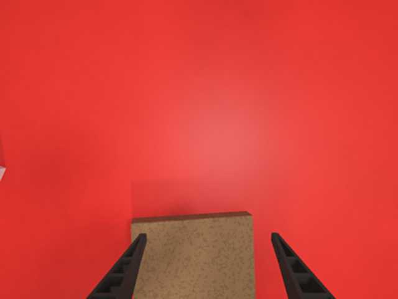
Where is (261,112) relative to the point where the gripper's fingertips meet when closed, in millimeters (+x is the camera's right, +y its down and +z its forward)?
(67, -90, 168)

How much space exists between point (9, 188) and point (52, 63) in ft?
0.449

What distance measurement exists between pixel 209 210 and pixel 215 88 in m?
0.138

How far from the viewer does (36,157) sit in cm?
29.4

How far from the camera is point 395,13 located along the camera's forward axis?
345 millimetres

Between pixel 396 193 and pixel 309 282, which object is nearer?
pixel 309 282

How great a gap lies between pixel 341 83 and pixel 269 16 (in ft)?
0.381

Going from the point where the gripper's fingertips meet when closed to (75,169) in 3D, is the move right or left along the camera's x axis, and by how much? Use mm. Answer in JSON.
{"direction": "left", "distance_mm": 136}

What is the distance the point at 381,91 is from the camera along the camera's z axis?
1.121 ft

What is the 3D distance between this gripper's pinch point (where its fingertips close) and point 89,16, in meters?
0.270

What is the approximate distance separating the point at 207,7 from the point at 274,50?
9.2 centimetres

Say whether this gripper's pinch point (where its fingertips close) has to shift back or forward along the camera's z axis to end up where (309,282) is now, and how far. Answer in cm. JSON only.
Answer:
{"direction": "back", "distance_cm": 3.4}

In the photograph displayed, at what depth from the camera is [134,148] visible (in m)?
0.306

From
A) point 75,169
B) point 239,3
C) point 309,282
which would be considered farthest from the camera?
point 239,3

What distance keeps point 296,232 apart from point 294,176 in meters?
0.065

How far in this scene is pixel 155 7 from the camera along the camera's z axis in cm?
31.1

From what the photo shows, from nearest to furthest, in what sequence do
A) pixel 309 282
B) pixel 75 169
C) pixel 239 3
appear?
pixel 309 282 → pixel 75 169 → pixel 239 3

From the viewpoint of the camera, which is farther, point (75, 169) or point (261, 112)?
point (261, 112)

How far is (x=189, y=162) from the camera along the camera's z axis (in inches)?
12.31

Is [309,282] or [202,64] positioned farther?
[202,64]

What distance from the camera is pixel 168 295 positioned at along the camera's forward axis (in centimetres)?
28.4

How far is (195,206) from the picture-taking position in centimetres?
31.3

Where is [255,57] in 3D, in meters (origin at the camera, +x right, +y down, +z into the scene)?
(0.065, -0.105, 0.323)

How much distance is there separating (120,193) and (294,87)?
23.1 centimetres

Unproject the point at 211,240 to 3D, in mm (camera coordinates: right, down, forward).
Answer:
(13, 94, 289)

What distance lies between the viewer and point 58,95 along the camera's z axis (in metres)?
0.297

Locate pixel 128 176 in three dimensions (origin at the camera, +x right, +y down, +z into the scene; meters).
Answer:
(-0.076, 0.029, 0.305)
